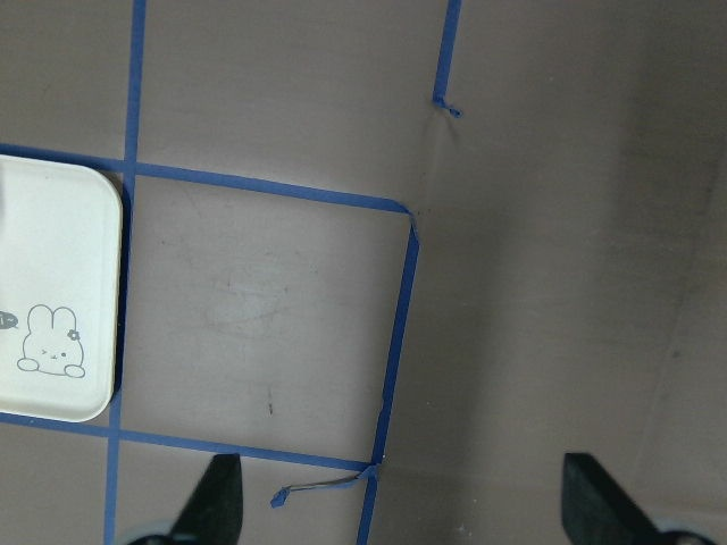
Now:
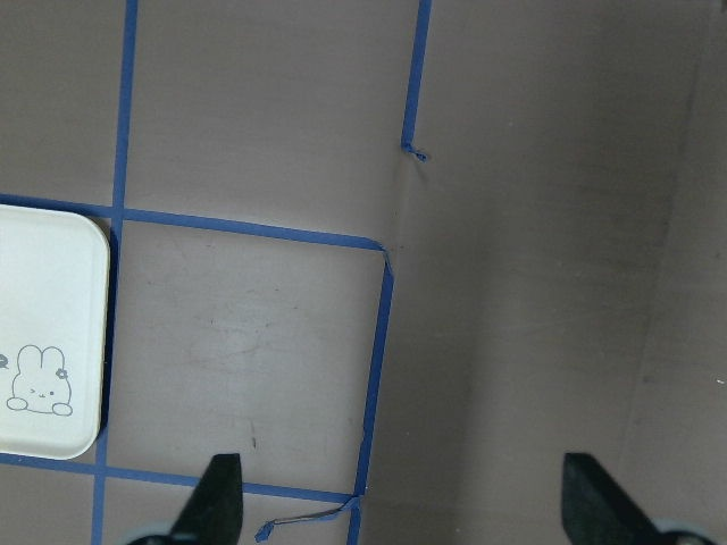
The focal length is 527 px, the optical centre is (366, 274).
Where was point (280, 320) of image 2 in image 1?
[299, 285]
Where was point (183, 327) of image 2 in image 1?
[198, 289]
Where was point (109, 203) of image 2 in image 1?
[121, 157]
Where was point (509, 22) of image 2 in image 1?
out of view
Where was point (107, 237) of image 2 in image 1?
[119, 193]
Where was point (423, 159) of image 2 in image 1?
[456, 115]
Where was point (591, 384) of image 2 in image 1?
[619, 357]
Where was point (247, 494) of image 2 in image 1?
[262, 459]
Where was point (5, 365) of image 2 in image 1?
[15, 325]
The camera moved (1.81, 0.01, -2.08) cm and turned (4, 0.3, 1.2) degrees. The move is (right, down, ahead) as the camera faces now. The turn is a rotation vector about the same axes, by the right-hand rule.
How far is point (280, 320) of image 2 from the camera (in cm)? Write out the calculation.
In image 1: (299, 285)
Lens distortion: small
With the camera's turn undone = (299, 285) rotated by (-4, -0.3, -1.2) degrees = (297, 323)
Disparity in x = 297 − 280 = 17 px
Pixels from centre = 297 − 366 = -69 px
Depth = (focal length × move right − pixels from centre × move ahead) / disparity = (527 × 1.81 − (-69) × (-2.08)) / 17 = (953.87 − 143.52) / 17 = 810.35 / 17 = 47.7 cm
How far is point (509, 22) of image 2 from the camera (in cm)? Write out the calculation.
In image 1: out of view, so can't triangulate
Estimated depth ≈ 43.8 cm
